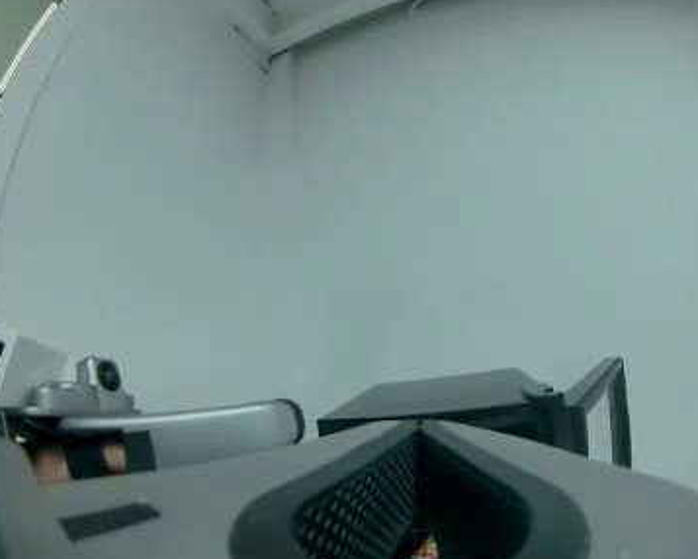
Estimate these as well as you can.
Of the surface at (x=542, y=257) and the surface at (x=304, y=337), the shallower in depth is the surface at (x=542, y=257).
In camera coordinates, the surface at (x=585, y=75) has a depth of 0.80 m.
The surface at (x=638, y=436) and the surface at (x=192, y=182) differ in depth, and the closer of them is the surface at (x=638, y=436).
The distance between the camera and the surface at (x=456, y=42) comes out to 1.08 m.
